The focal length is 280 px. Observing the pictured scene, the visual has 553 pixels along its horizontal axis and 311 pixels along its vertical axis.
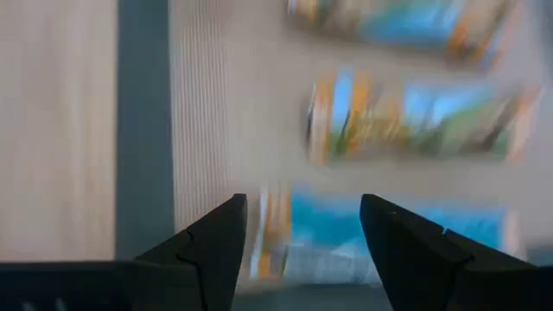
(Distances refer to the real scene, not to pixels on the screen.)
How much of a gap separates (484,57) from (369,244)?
0.153 meters

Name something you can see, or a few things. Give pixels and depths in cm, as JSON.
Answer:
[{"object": "blue-white bar", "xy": [333, 229], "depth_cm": 13.5}]

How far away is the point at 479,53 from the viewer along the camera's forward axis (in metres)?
0.173

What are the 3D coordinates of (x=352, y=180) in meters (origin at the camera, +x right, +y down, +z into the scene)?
(0.038, 0.011, 0.143)

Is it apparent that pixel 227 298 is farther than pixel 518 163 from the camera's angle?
No

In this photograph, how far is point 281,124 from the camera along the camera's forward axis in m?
0.141

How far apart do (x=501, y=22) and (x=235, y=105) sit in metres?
0.180

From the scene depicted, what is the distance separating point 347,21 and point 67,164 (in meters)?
0.157

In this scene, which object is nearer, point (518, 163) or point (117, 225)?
point (117, 225)

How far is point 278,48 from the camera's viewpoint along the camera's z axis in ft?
0.481

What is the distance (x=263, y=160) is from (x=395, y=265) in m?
0.074

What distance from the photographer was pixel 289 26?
0.150 meters

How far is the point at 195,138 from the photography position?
131mm

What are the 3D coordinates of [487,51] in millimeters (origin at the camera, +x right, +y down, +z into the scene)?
(131, -67, 174)

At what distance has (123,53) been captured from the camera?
0.427ft

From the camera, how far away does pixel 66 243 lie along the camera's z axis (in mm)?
115

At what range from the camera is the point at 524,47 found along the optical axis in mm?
181

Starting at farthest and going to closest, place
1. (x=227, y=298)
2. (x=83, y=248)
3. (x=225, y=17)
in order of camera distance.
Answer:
(x=225, y=17) → (x=83, y=248) → (x=227, y=298)
